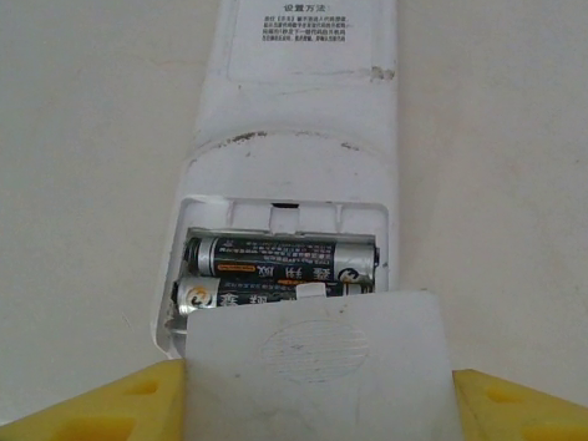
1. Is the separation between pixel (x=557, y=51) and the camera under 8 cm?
No
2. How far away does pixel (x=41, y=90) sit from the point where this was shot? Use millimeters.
158 mm
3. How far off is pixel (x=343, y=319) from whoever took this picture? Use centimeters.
9.3 cm
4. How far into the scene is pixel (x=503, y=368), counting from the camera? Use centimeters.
11.4 cm
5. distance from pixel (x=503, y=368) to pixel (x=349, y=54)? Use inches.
3.6 in
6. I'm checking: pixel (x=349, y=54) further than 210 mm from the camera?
No
